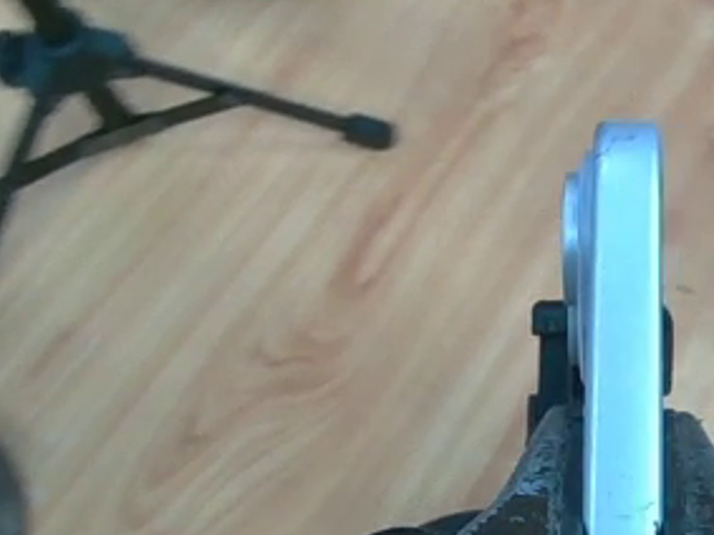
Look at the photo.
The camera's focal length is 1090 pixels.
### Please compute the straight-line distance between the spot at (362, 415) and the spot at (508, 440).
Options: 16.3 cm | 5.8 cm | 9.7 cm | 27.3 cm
5.8 cm

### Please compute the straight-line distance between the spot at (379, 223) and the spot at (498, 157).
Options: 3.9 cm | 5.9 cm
5.9 cm

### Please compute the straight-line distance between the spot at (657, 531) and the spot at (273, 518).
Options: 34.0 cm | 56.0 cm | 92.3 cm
34.0 cm

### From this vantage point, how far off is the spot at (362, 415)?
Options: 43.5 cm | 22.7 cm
43.5 cm

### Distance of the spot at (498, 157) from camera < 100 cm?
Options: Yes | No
Yes

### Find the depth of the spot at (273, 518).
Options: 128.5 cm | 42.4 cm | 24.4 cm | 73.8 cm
42.4 cm

